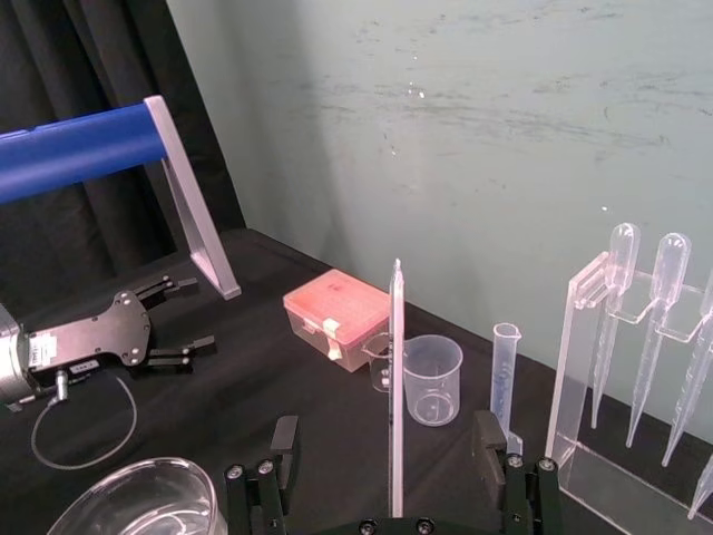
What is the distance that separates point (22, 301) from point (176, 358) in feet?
3.287

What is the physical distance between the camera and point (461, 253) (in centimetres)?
84.5

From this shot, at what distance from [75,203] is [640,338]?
1.170 m

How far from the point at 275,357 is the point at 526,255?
45.2 centimetres

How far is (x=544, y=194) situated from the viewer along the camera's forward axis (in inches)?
25.88

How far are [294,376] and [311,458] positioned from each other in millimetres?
111

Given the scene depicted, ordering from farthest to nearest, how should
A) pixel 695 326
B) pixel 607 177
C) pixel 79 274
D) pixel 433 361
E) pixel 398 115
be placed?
pixel 79 274, pixel 398 115, pixel 607 177, pixel 433 361, pixel 695 326

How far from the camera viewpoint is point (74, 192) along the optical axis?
3.340 feet

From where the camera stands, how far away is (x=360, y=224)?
3.484 feet

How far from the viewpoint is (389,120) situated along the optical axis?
83.2 centimetres

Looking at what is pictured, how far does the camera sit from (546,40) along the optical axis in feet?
1.825

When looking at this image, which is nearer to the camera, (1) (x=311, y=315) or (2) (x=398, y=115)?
(1) (x=311, y=315)

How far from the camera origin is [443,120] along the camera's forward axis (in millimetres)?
734

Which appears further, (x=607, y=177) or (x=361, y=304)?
(x=607, y=177)

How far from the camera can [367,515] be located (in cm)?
34.4

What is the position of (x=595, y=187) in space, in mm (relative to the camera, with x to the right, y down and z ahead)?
(320, -118, 594)

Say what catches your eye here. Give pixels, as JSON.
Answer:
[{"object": "thermometer", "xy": [394, 356]}]

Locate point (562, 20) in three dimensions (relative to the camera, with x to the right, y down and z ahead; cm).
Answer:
(24.6, -31.1, 53.3)
